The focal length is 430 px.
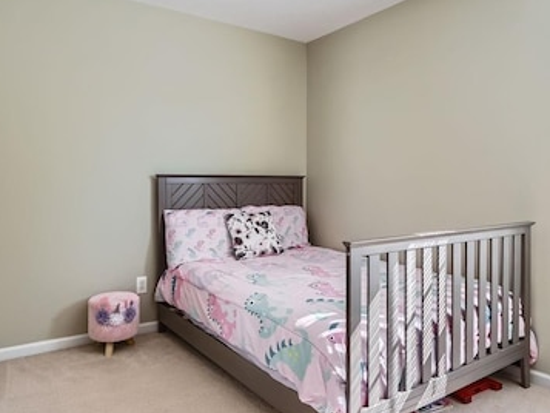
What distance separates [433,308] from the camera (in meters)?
2.02

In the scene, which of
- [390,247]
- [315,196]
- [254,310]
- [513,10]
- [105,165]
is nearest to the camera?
[390,247]

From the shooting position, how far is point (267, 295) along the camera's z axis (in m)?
2.28

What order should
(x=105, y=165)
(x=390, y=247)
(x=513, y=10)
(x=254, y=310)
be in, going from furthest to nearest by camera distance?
(x=105, y=165) → (x=513, y=10) → (x=254, y=310) → (x=390, y=247)

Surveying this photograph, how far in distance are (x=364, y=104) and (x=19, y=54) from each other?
101 inches

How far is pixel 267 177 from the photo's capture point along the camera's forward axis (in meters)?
3.91

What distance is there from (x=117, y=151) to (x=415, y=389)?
2519 millimetres

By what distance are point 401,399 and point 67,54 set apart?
2953mm

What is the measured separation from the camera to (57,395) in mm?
2324

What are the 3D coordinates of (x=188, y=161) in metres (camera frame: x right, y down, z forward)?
(-0.72, -0.38, 3.54)

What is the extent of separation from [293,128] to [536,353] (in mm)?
2651

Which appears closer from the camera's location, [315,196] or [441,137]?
[441,137]

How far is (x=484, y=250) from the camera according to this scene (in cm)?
237

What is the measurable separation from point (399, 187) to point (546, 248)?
3.53ft

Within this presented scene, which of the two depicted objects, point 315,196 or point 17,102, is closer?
point 17,102

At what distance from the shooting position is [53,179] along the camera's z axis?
294cm

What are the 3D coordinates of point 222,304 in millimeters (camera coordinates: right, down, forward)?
(-304, 558, 2460)

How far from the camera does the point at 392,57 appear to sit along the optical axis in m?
3.36

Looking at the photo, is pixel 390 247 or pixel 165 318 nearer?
pixel 390 247

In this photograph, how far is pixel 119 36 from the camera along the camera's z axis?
317 centimetres

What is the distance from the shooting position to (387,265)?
1.75m

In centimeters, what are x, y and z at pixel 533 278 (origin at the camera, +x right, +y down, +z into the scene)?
(149, 41, 256)

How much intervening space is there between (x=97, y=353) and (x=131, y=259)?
2.34ft
